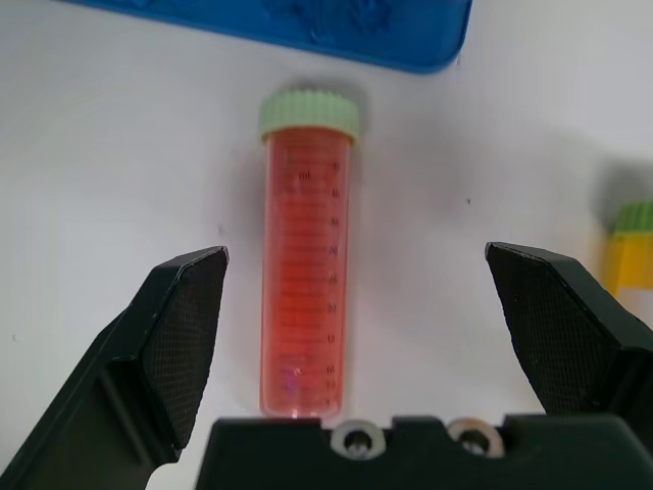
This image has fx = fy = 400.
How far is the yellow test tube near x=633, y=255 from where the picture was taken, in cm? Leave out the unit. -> 14.2
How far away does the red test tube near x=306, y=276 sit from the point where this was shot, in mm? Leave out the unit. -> 131
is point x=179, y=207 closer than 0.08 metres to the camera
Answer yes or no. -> no
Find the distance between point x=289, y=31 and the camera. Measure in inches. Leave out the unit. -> 6.0
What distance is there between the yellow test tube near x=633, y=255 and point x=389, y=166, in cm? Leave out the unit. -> 9.2
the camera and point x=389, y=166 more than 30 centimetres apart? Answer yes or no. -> no
